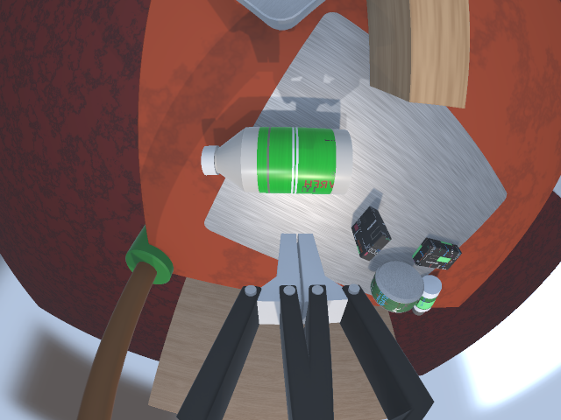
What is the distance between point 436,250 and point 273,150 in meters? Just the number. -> 0.302
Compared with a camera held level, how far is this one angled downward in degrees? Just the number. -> 54
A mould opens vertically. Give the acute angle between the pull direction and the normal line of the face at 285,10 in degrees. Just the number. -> 0
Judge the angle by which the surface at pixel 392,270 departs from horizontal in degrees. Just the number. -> 90
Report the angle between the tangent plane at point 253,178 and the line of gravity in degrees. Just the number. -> 82
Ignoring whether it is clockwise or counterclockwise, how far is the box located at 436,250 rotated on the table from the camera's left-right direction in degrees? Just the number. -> 15
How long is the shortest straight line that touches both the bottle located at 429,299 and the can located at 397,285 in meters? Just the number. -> 0.040
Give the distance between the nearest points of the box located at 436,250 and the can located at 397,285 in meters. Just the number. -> 0.006
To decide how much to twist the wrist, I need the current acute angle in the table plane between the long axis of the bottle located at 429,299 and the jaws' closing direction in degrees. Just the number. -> 80
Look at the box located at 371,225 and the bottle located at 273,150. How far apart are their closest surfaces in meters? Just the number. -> 0.067
